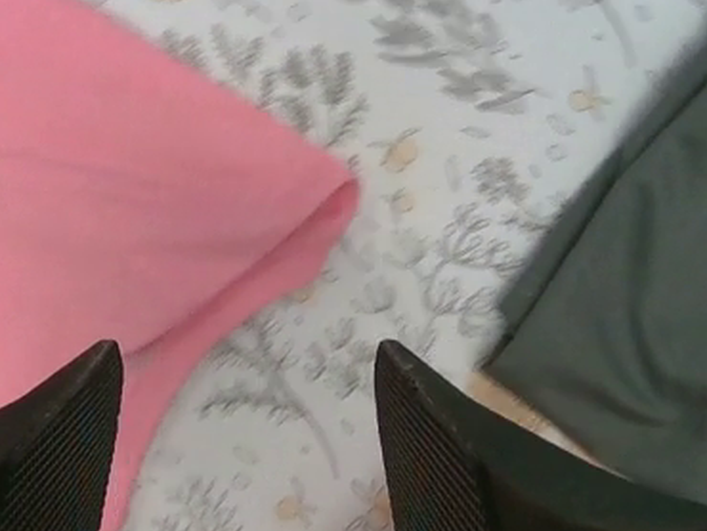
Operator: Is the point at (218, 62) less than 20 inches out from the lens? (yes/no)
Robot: yes
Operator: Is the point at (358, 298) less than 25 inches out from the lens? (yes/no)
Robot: yes
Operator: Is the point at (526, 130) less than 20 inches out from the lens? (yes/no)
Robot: yes
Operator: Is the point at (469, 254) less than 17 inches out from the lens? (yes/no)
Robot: yes
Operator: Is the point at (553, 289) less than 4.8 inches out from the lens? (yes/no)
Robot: no
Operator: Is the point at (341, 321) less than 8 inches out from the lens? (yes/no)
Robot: no
